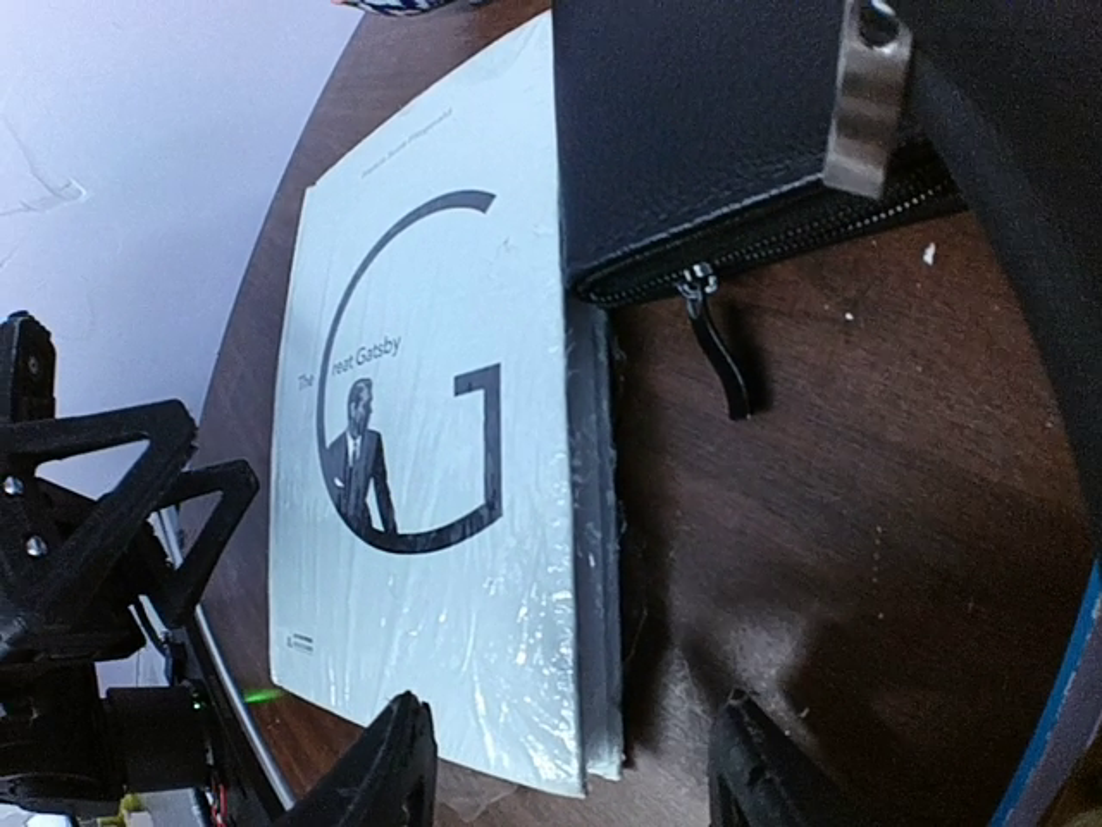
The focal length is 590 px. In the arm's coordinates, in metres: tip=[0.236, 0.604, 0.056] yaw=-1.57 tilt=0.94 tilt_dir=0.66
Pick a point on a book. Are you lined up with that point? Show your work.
Book: at (445, 533)
Spot straight below the gripper: (670, 689)
Offset right in the picture ≈ -0.050 m
Offset up in the picture ≈ 0.037 m
Picture right, in the arm's axes = (cos(yaw), sin(yaw)) = (cos(-1.57), sin(-1.57)) = (0.001, -1.000)
Picture up, in the arm's axes = (-sin(yaw), cos(yaw)) = (1.000, 0.001)
Move = offset right * picture right + offset up * picture up = -0.050 * (0.001, -1.000) + 0.037 * (1.000, 0.001) = (0.037, 0.050) m
Goal = tip + move = (0.236, 0.604) + (0.037, 0.050) = (0.273, 0.654) m
Length of the move = sqrt(0.037^2 + 0.050^2) = 0.062 m
Lined up (within 0.02 m)? 0.062 >= 0.02, so no
